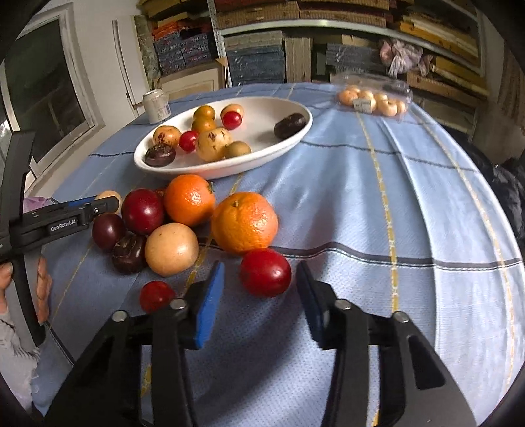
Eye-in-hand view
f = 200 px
Using a heat-style depth colormap where near is light and far is dark, would the can @ 156,100 or the red tomato @ 265,270 be the darker patch? Answer the red tomato @ 265,270 or the can @ 156,100.
the can
On the horizontal interval spanning the centers of the can @ 156,100 and the red tomato @ 265,270, which end, left or right, is the red tomato @ 265,270 at?
right
If an outpainting tool extended the scene outward past the can @ 156,100, away from the red tomato @ 265,270, which border would grow, right or left?
left
For the blue checked cloth @ 390,215 to come early in a sideways sweep across the picture, which side should the sweep start on, right or left?
right
